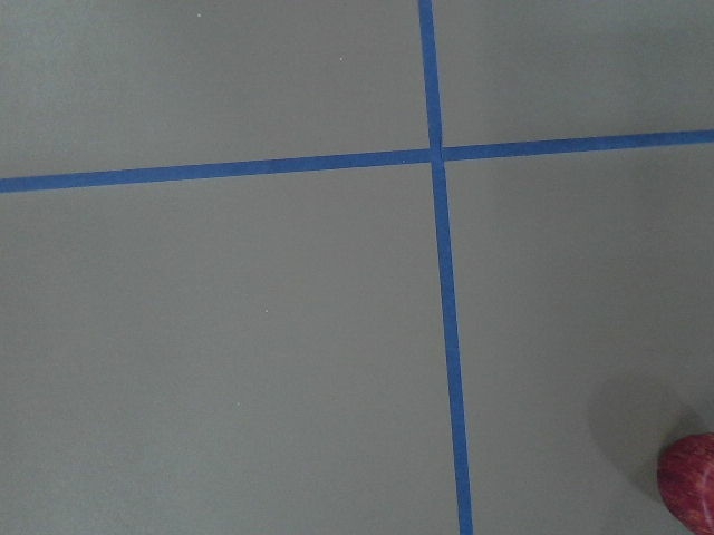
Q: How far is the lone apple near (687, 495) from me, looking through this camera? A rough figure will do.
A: I'd estimate 36cm.
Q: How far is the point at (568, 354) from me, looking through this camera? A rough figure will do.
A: I'd estimate 37cm.
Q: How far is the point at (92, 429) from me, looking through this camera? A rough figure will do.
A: I'd estimate 36cm.
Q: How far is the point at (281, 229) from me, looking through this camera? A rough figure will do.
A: I'd estimate 36cm.
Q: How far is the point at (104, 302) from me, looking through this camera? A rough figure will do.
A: I'd estimate 36cm.
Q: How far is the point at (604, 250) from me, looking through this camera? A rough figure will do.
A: I'd estimate 37cm.
